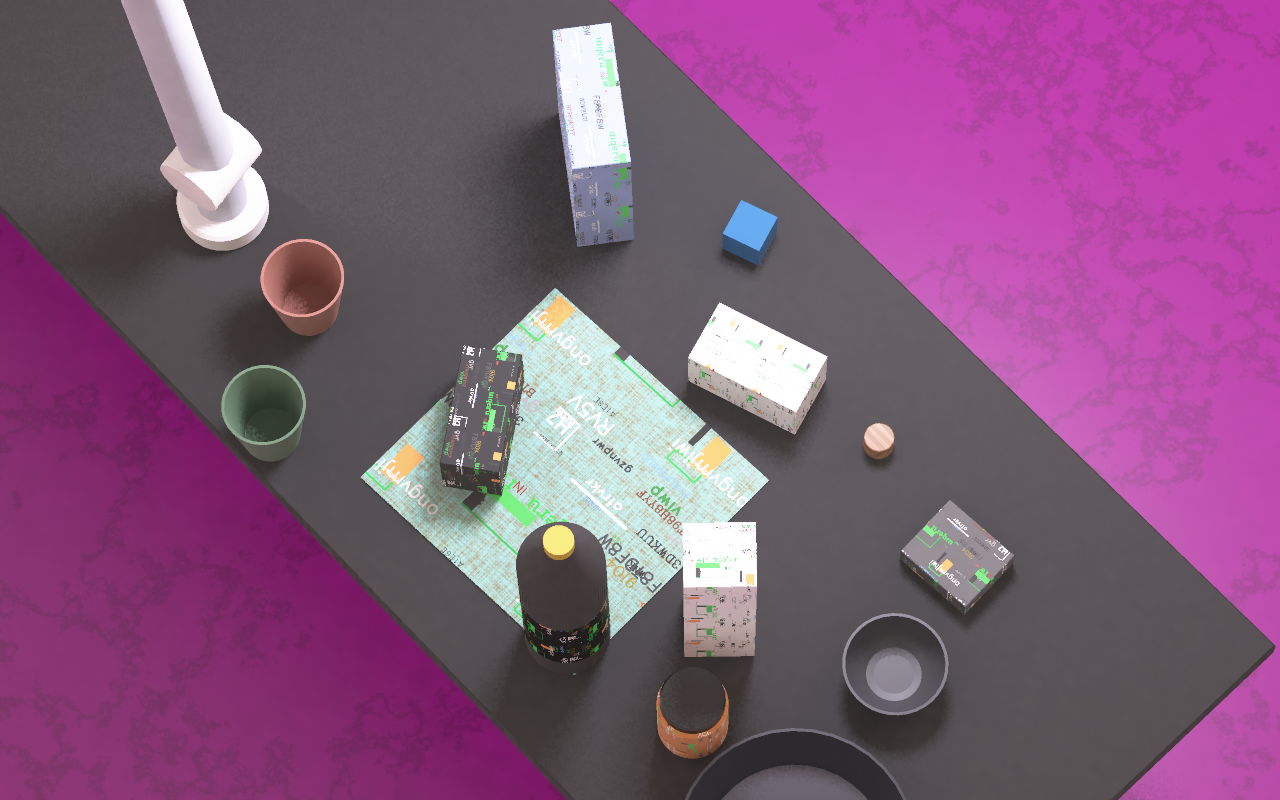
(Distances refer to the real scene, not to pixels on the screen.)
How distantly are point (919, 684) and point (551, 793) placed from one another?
29.94 inches

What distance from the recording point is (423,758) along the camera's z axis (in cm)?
533.2

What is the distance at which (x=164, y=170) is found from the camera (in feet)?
15.499

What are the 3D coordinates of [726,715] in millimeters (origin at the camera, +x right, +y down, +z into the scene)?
(86, 314, 4592)

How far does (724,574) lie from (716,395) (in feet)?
1.188

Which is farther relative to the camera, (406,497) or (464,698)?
(464,698)

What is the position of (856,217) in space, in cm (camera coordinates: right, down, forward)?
(26.0, -21.9, 554.7)

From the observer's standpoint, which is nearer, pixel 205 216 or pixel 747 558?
pixel 747 558

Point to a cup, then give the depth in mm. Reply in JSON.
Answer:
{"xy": [265, 411], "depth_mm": 4788}

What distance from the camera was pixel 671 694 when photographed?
4.579 meters

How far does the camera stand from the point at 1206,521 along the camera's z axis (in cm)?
541.4

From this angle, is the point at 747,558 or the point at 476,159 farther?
the point at 476,159

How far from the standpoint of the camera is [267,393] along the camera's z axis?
476.1 cm

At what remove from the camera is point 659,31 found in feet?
18.474

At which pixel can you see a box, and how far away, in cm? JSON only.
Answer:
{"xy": [757, 368], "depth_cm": 472.5}

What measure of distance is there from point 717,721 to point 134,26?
2.932 feet

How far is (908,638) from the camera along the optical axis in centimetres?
468.8

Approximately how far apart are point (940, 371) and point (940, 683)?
34.9 cm

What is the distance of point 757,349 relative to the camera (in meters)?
4.732
